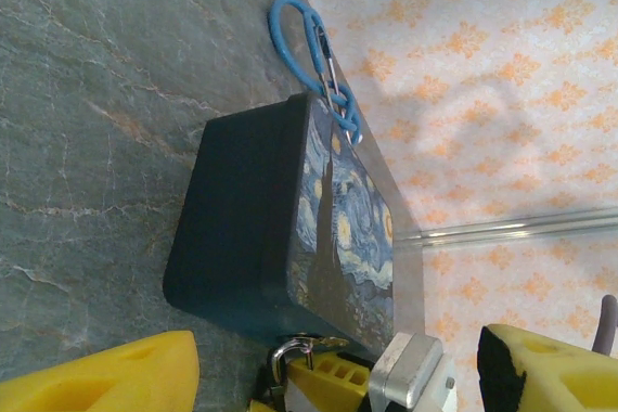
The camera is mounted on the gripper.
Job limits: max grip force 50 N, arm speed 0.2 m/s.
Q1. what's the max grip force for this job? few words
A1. 50 N max

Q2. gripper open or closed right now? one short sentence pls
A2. The gripper is open.

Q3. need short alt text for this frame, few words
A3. Dark box with swirling night-sky picture

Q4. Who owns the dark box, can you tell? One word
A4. Unknown

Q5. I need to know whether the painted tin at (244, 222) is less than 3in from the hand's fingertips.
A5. No.

